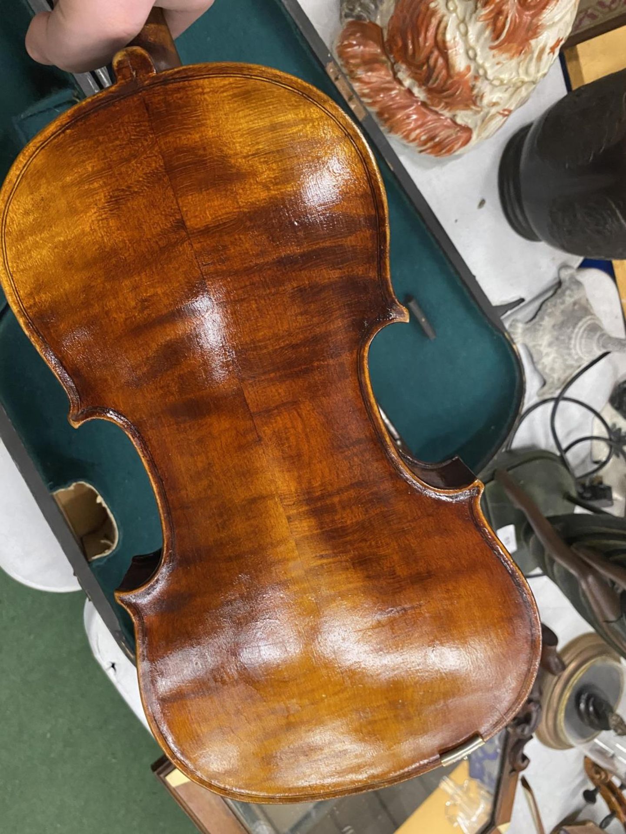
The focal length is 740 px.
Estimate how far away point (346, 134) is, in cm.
39.4
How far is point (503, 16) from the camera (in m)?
0.448
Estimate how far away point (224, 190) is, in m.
0.389
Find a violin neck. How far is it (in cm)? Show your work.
Location: (158, 41)
Opposite edges: (153, 6), (167, 68)
Size in pixels = √((167 - 153)² + (68 - 6)²) = 64 px
Real size ≈ 3.4 cm
Depth = focal length × real size / size in pixels = 740 × 3.4 / 64 = 39.3 cm
